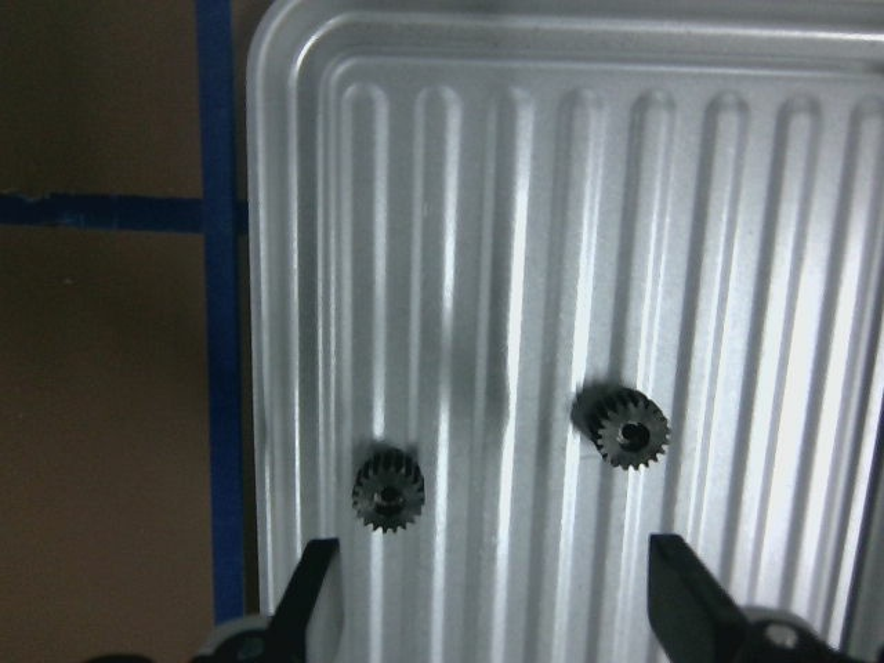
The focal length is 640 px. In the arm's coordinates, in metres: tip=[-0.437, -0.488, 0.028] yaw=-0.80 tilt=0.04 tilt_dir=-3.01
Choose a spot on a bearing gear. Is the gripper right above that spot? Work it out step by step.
Bearing gear: pixel (388, 489)
Going straight down, the gripper lands at: (485, 495)
Offset right in the picture ≈ -0.029 m
Offset up in the picture ≈ 0.006 m
Picture right, in the arm's axes = (cos(yaw), sin(yaw)) = (cos(-0.80), sin(-0.80)) = (0.697, -0.717)
Picture up, in the arm's axes = (-sin(yaw), cos(yaw)) = (0.717, 0.697)
Move = offset right · picture right + offset up · picture up = -0.029 · (0.697, -0.717) + 0.006 · (0.717, 0.697) = (-0.016, 0.025) m
Goal = tip + move = (-0.437, -0.488) + (-0.016, 0.025) = (-0.453, -0.463) m
Length of the move = √((-0.016)² + 0.025²) = 0.030 m
Lined up (within 0.02 m)? 0.030 ≥ 0.02, so no
